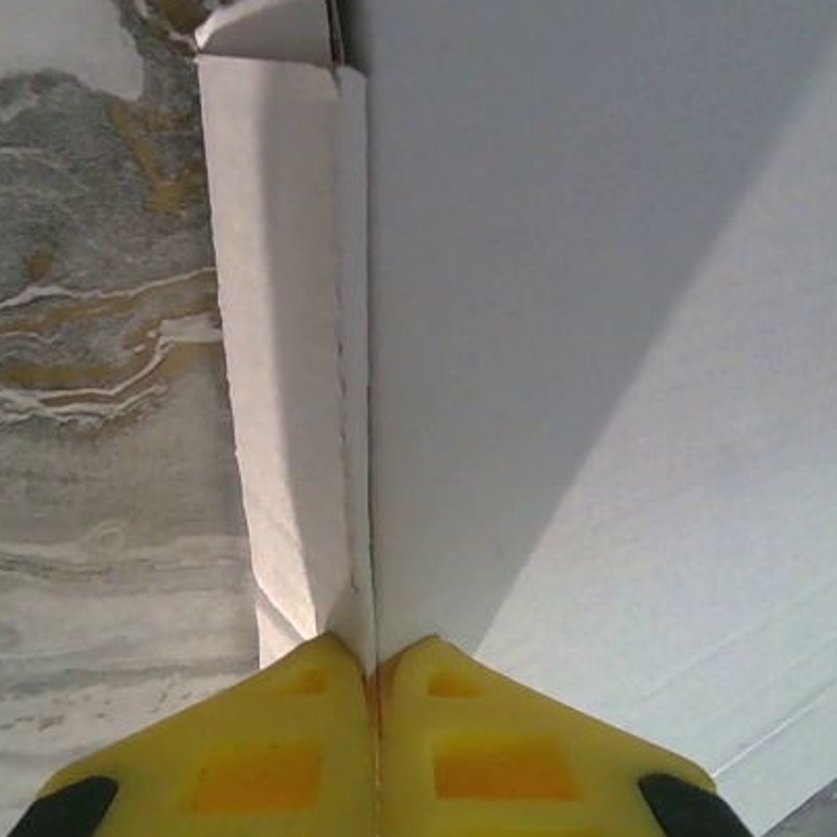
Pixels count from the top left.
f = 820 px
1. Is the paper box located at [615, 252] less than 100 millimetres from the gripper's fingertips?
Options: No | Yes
Yes
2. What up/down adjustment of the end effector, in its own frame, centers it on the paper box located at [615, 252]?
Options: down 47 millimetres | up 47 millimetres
up 47 millimetres
